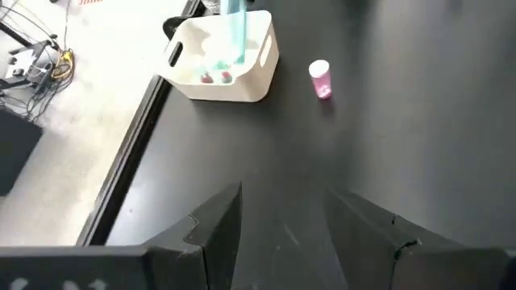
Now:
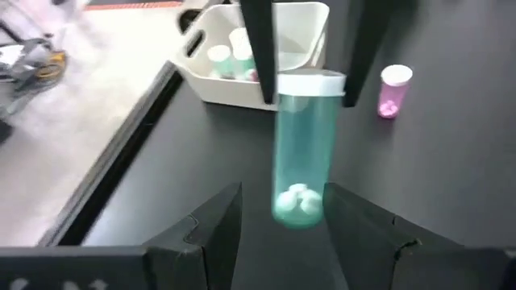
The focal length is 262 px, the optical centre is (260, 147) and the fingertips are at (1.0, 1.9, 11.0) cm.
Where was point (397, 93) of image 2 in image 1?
[323, 81]
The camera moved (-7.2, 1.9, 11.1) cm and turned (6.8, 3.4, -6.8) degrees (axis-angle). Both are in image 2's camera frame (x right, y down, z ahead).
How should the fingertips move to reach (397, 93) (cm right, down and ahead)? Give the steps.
Same point in image 1: (323, 81)
Lens distortion: small
With the camera's turn undone = (323, 81) rotated by (-6.8, -3.4, 6.8) degrees = (311, 121)
Disparity in x = 311 - 397 = -86 px
Pixels from centre = 311 - 260 = 51 px
Depth = (focal length * move right - pixels from centre * move ahead) / disparity = (262 * (-7.2) - 51 * 11.1) / (-86) = (-1886.4 - 566.1) / (-86) = -2452.5 / (-86) = 28.5 cm
Right of the camera = (x - centre x) * depth / focal length = (397 - 260) * 28.5 / 262 = 14.9 cm
Down from the camera = (y - centre y) * depth / focal length = (93 - 147) * 28.5 / 262 = -5.9 cm
From the fingertips = (right, down, depth) - fingertips = (14.9, -5.9, 28.5) - (1.0, 1.9, 11.0) = (13.9, -7.8, 17.5) cm
Would closing now pinch that exact spot? no
